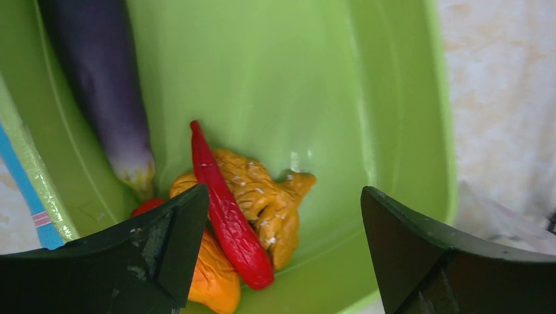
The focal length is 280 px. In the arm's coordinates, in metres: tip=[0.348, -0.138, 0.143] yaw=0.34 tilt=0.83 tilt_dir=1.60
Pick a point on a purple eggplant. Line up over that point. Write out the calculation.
Purple eggplant: at (98, 72)
Spot straight below the gripper: (245, 169)
Offset right in the image ≈ -0.102 m
Offset up in the image ≈ 0.071 m
Image right, in the arm's axes = (cos(yaw), sin(yaw)) = (cos(0.34), sin(0.34)) = (0.943, 0.333)
Image up, in the arm's axes = (-sin(yaw), cos(yaw)) = (-0.333, 0.943)
Move = offset right · image right + offset up · image up = -0.102 · (0.943, 0.333) + 0.071 · (-0.333, 0.943) = (-0.120, 0.033) m
New position = tip + move = (0.348, -0.138) + (-0.120, 0.033) = (0.228, -0.105) m
Length of the move = √((-0.120)² + 0.033²) = 0.124 m
Lined up before moving (within 0.02 m)? 0.124 ≥ 0.02, so no
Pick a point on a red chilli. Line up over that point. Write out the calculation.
Red chilli: at (226, 209)
Spot straight below the gripper: (245, 169)
Offset right in the image ≈ -0.019 m
Offset up in the image ≈ -0.028 m
Image right, in the arm's axes = (cos(yaw), sin(yaw)) = (cos(0.34), sin(0.34)) = (0.943, 0.333)
Image up, in the arm's axes = (-sin(yaw), cos(yaw)) = (-0.333, 0.943)
Move = offset right · image right + offset up · image up = -0.019 · (0.943, 0.333) + (-0.028) · (-0.333, 0.943) = (-0.009, -0.033) m
New position = tip + move = (0.348, -0.138) + (-0.009, -0.033) = (0.339, -0.171) m
Length of the move = √((-0.009)² + (-0.033)²) = 0.034 m
Lined up before moving (within 0.02 m)? 0.034 ≥ 0.02, so no
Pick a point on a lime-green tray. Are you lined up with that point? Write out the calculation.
Lime-green tray: at (295, 65)
Spot straight below the gripper: (245, 169)
Offset right in the image ≈ 0.049 m
Offset up in the image ≈ 0.094 m
Image right, in the arm's axes = (cos(yaw), sin(yaw)) = (cos(0.34), sin(0.34)) = (0.943, 0.333)
Image up, in the arm's axes = (-sin(yaw), cos(yaw)) = (-0.333, 0.943)
Move = offset right · image right + offset up · image up = 0.049 · (0.943, 0.333) + 0.094 · (-0.333, 0.943) = (0.015, 0.105) m
New position = tip + move = (0.348, -0.138) + (0.015, 0.105) = (0.363, -0.033) m
Length of the move = √(0.015² + 0.105²) = 0.106 m
Lined up (within 0.02 m)? 0.106 ≥ 0.02, so no
